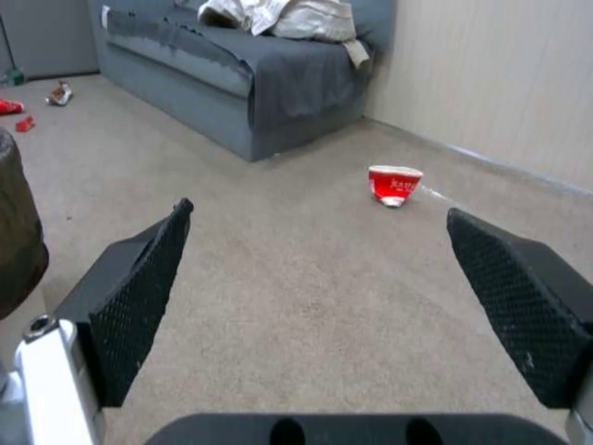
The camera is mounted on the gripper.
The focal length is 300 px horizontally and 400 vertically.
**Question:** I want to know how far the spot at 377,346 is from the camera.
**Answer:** 51.6 centimetres

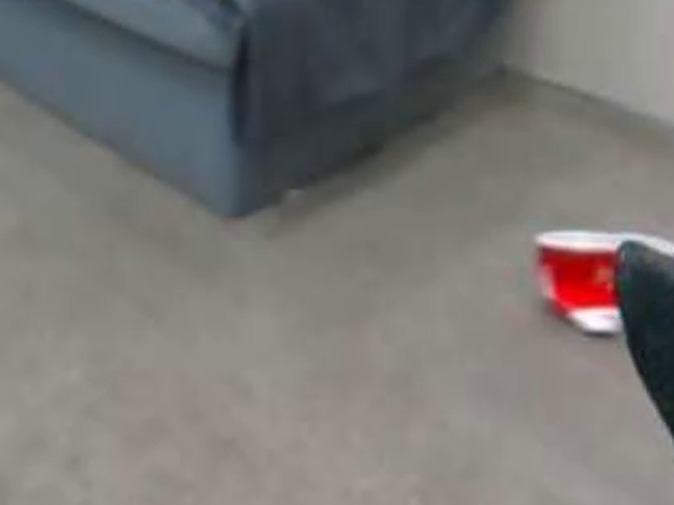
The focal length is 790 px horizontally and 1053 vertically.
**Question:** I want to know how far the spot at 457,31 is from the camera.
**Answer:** 132.7 centimetres

